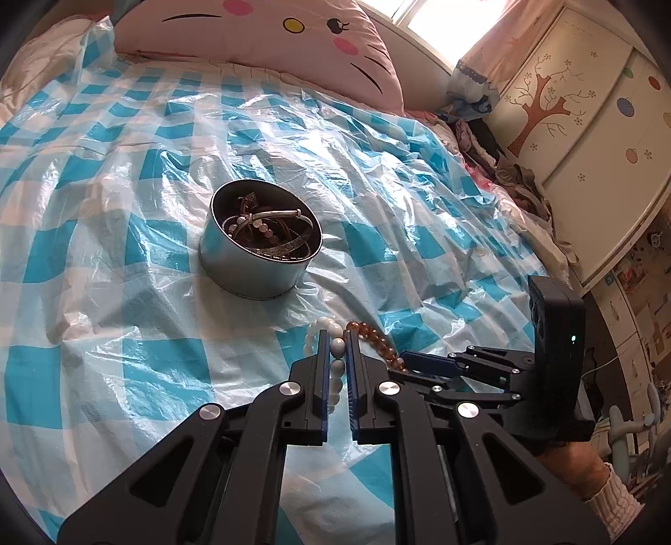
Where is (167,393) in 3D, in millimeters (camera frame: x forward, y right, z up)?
(111, -93, -67)

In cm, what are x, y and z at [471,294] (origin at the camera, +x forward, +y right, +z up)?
(35.1, 20.8, -3.3)

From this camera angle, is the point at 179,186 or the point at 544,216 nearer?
the point at 179,186

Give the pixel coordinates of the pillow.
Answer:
(260, 29)

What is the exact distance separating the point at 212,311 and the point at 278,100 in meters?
0.551

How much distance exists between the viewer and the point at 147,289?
5.53 inches

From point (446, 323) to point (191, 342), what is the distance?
0.257 m

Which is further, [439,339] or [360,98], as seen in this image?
[360,98]

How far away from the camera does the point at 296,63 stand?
621mm

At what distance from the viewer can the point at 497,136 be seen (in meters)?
1.295

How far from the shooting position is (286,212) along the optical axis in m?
0.223

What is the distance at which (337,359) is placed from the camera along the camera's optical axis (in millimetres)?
118

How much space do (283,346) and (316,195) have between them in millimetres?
191

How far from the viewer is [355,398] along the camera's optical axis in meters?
0.077

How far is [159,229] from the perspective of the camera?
0.579 ft

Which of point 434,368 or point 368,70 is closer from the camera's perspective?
point 434,368

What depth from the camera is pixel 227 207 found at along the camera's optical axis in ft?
0.672

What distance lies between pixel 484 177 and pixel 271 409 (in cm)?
136.4
